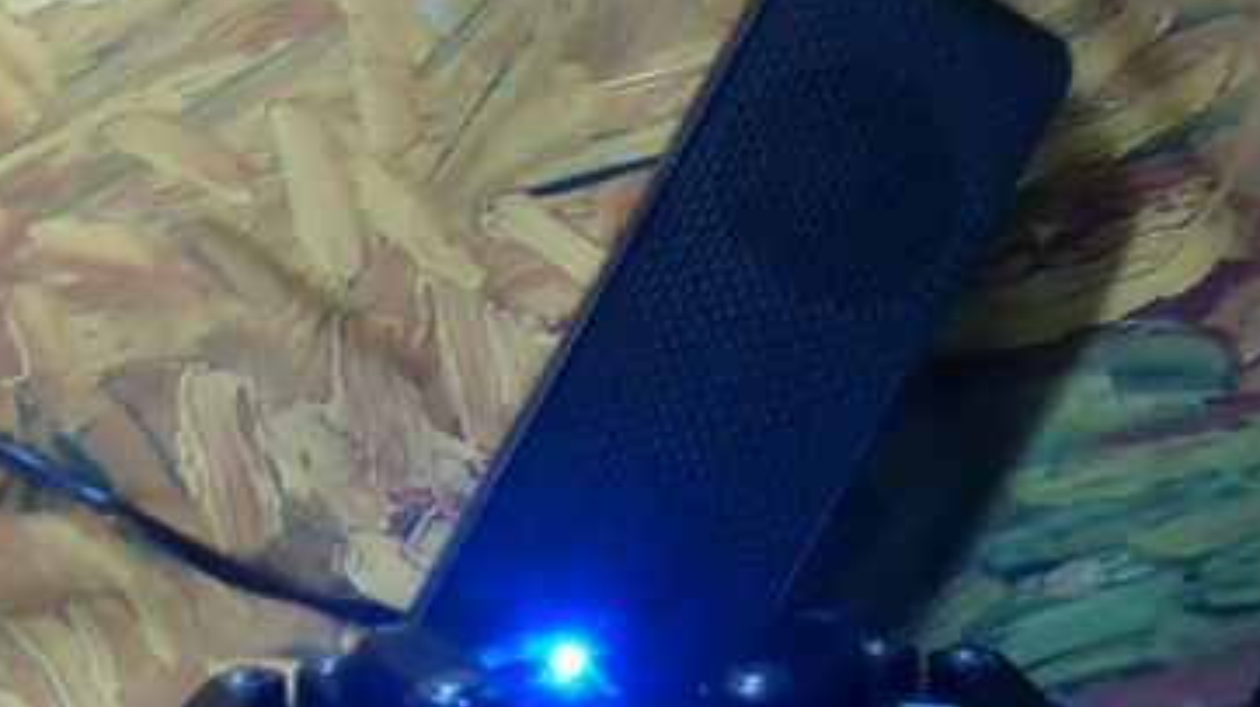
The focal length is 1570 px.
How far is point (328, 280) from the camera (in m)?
0.330
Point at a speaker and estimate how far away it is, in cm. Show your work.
Position in the image: (770, 304)
Endpoints: (613, 257), (890, 411)
Apparent span = sqrt((890 - 613)^2 + (411 - 257)^2) = 317 px
Real span ≈ 5.6 cm
Distance = focal length * real span / apparent span = 1570 * 5.6 / 317 = 27.7 cm
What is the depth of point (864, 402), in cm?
27.9
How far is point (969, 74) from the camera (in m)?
0.280
